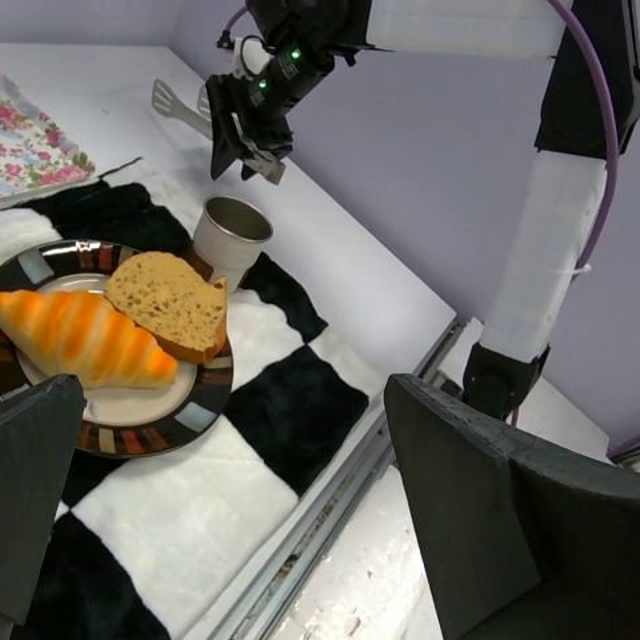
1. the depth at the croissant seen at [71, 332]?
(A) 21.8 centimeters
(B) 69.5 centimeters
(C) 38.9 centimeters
(C)
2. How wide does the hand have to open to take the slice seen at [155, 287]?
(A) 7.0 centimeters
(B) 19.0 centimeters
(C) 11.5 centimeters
(C)
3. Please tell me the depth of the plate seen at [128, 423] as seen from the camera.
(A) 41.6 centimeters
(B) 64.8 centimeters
(A)
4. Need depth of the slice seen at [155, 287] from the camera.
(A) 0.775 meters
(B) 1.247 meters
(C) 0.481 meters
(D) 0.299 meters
(C)
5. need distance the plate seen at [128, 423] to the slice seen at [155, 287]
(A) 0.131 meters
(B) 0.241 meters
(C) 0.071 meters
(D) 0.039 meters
(A)
